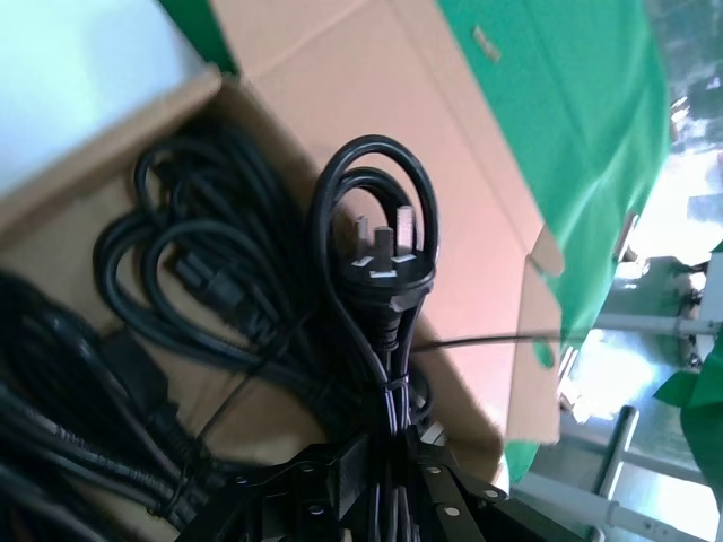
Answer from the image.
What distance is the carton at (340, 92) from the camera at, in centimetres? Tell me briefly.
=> Measured from the camera, the carton at (340, 92) is 22.6 centimetres away.
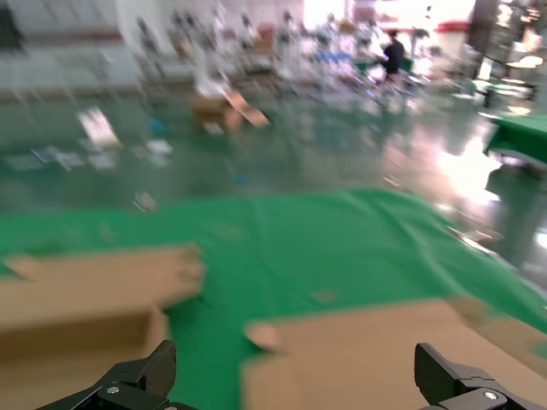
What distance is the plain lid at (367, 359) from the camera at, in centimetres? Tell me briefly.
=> Measured from the camera, the plain lid at (367, 359) is 36.1 centimetres away.
